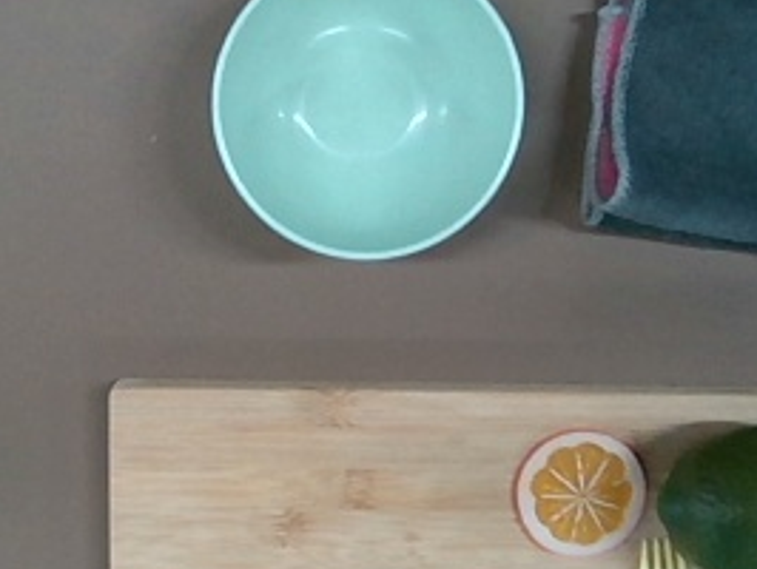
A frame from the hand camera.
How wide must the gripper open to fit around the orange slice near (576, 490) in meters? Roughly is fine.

About 0.06 m across.

